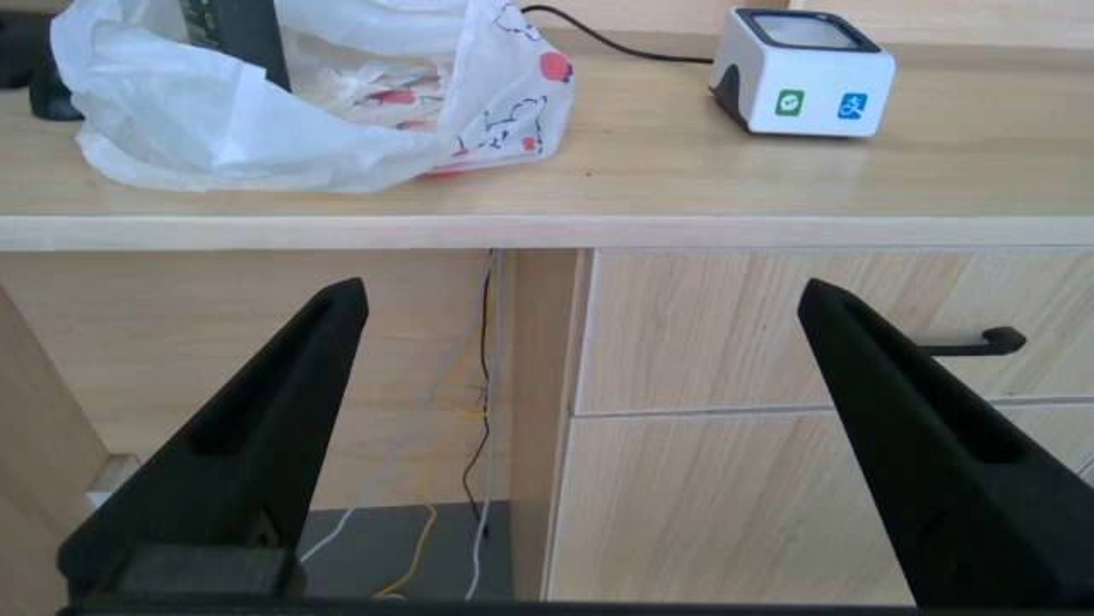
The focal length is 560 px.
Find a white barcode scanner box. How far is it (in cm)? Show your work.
Location: (804, 74)
Opposite edges: (714, 68), (893, 76)
Apparent span = √((893 − 714)² + (76 − 68)²) = 179 px
Real span ≈ 12.6 cm
Distance = focal length × real span / apparent span = 560 × 12.6 / 179 = 39.4 cm
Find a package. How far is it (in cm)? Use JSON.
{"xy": [351, 139], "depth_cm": 22.8}
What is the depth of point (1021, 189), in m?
0.338
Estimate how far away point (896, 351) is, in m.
0.108
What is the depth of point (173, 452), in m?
0.079
